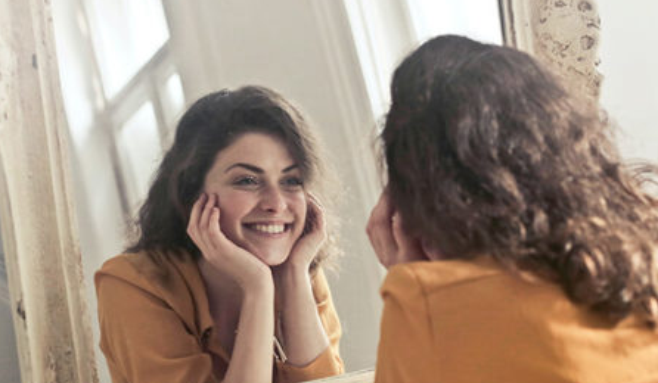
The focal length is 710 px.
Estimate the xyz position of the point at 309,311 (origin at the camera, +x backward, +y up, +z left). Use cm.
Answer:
(-114, -19, 3)

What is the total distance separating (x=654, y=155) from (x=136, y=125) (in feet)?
4.63

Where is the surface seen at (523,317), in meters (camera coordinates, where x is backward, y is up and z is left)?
(-0.69, -0.12, -0.19)

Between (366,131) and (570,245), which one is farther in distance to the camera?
(366,131)

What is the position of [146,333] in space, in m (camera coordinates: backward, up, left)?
(-1.03, -0.21, 0.27)

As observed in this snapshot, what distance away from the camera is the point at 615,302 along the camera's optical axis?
713mm

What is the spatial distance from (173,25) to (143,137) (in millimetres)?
185

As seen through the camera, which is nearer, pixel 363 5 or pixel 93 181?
pixel 93 181

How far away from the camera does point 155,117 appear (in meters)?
1.08

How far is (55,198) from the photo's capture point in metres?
0.99

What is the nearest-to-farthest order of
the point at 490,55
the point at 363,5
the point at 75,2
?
the point at 490,55 → the point at 75,2 → the point at 363,5

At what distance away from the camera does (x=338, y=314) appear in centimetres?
118

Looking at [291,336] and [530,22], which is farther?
[530,22]

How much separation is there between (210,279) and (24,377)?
11.5 inches

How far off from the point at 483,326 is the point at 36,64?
28.2 inches

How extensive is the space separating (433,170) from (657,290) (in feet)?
0.87

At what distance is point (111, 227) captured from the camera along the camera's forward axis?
1.04 meters

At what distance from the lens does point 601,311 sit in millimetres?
718

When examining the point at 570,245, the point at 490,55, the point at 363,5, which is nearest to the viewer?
the point at 570,245

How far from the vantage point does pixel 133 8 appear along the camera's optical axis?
109cm

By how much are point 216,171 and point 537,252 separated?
544mm

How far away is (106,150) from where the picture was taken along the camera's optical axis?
104 cm

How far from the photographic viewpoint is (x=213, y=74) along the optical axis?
113 cm
